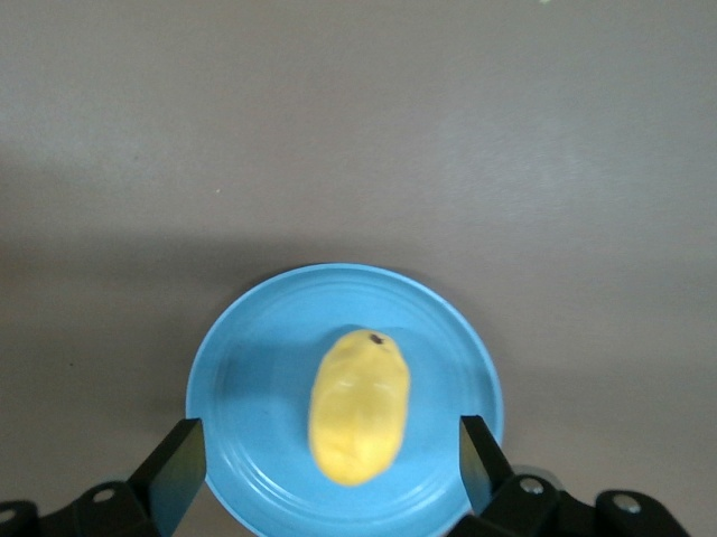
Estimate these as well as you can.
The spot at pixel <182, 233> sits 286 millimetres from the camera.
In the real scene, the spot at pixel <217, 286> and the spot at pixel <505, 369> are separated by 198 millimetres, point to point.
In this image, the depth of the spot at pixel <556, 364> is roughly 281 millimetres.
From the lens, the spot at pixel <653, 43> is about 255 millimetres away.
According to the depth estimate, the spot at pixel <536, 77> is 261 millimetres from the camera.
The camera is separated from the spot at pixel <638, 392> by 280 millimetres.
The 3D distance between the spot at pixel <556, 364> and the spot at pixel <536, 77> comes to 181 millimetres.
